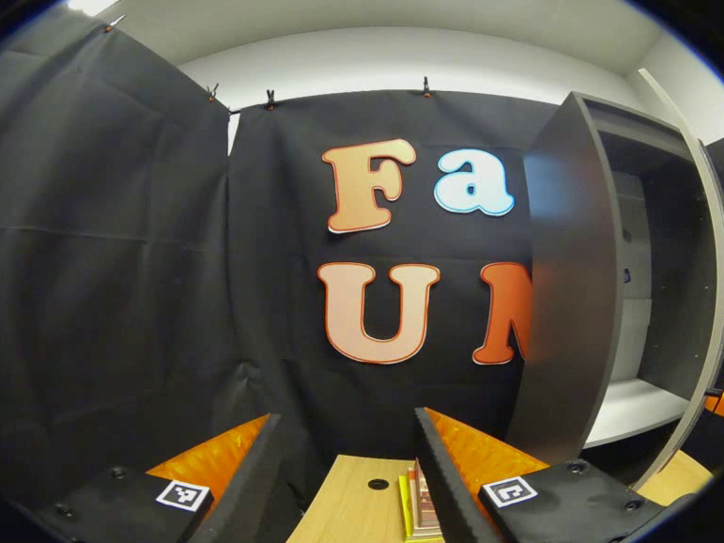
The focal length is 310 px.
**Find out if the point at column 254, row 380 is farther than 100 centimeters from the camera
Yes or no?**
no

**depth from camera for the cabinet seen at column 572, row 295**
42.1 centimeters

**Say whether the point at column 495, row 126 is located less than 50 centimeters from the camera that shot this. Yes or no?**
no

**Looking at this photo, what's the depth of the point at column 515, row 353?**
71.5 centimeters

